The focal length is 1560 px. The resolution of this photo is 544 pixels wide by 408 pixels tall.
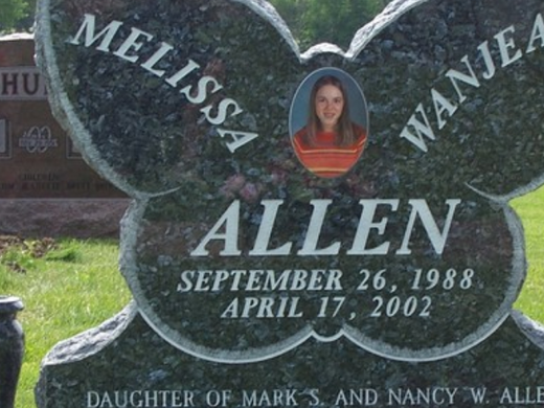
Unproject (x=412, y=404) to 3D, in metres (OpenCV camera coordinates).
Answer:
(0.47, 0.67, 5.18)

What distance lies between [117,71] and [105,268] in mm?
4997

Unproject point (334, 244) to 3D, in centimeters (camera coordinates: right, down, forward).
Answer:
(20, 13, 512)

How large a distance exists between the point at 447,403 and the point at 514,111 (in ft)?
3.26

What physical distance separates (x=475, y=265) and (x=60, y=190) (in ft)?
20.7

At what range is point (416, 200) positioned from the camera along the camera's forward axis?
5.12 metres

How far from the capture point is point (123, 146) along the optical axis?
505cm

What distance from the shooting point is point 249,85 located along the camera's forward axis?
5.04m

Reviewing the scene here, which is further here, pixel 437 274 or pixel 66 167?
pixel 66 167

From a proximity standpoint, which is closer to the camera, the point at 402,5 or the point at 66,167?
the point at 402,5

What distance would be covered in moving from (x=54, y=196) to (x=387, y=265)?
6.25 m

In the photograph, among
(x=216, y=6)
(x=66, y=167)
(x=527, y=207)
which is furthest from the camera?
(x=527, y=207)

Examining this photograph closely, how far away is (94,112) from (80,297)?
3.97 m

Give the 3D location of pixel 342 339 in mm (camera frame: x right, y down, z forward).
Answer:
(233, 447, 5159)

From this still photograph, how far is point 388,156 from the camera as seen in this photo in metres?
5.10

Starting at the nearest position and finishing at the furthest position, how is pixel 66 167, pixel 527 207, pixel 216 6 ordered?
pixel 216 6 < pixel 66 167 < pixel 527 207

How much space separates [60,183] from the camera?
36.3 feet

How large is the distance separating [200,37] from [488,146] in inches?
39.9

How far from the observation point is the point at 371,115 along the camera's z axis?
5.08m

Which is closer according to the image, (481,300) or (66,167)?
(481,300)

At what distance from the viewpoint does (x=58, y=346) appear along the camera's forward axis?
5.16 m

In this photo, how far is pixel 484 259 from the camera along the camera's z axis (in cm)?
517

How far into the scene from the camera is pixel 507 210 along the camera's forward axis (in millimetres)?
5190
